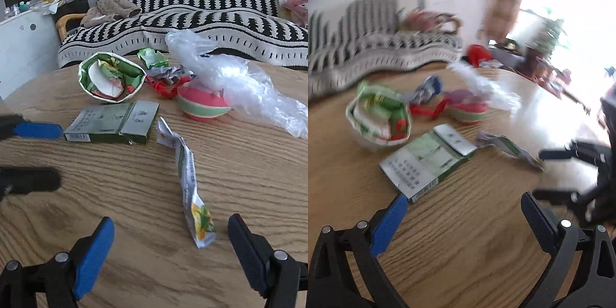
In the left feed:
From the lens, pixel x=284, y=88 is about 222 mm away.
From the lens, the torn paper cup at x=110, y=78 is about 230 mm away.
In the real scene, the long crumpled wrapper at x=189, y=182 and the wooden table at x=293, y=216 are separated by 85 mm, point to point.
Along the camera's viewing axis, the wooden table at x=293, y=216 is 105 mm out.
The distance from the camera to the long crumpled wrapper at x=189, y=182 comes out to 119 mm.
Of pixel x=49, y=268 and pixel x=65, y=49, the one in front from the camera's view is pixel x=49, y=268.
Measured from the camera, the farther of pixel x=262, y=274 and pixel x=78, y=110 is pixel x=78, y=110.
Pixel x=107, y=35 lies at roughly 823 mm from the camera.
